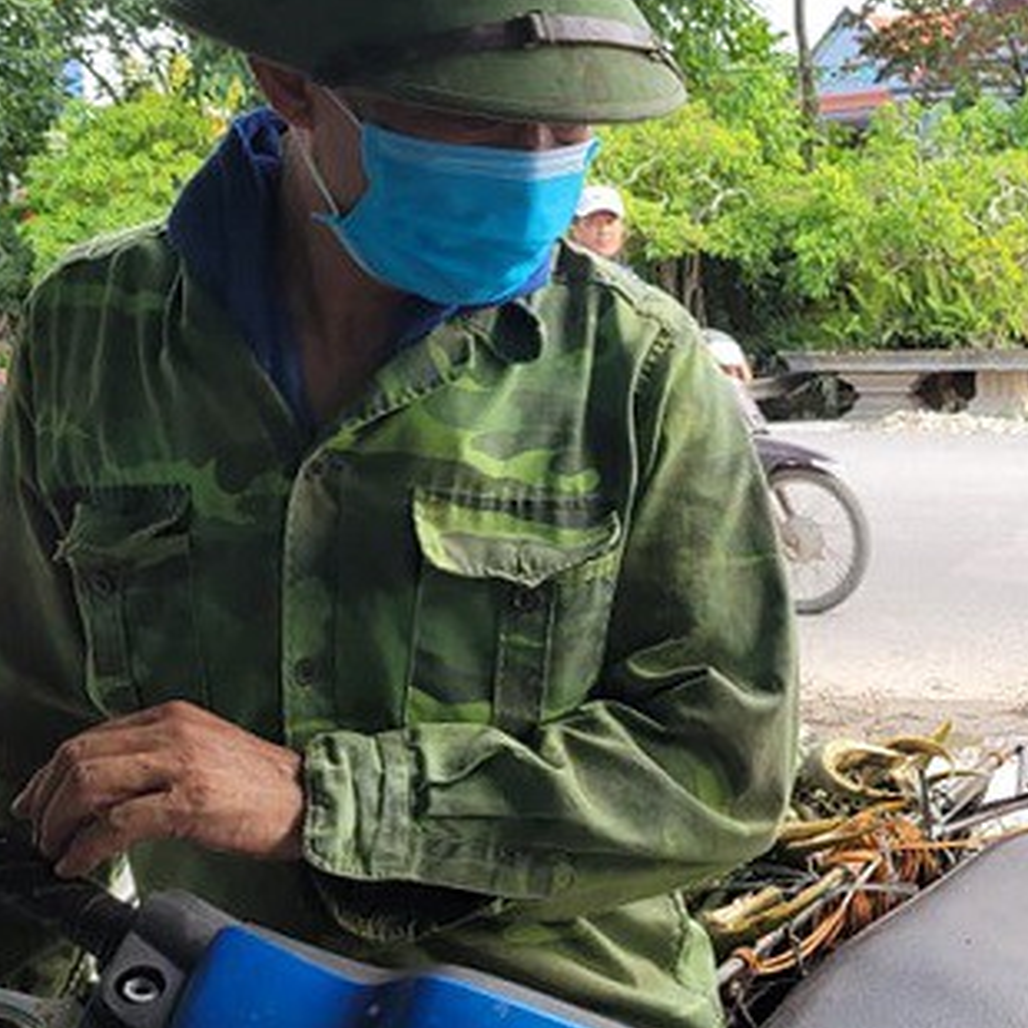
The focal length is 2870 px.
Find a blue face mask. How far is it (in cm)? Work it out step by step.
Position in the image: (455, 213)
Edges: (316, 213), (572, 217)
Size in pixels = √((572 - 316)² + (217 - 213)²) = 256 px
Physical size ≈ 15.7 cm
Distance = focal length × physical size / size in pixels = 2870 × 15.7 / 256 = 176.0 cm
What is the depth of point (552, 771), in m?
1.68
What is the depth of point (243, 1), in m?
1.73
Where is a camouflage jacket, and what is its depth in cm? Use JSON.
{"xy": [386, 641], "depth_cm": 176.2}
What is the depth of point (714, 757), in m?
1.74
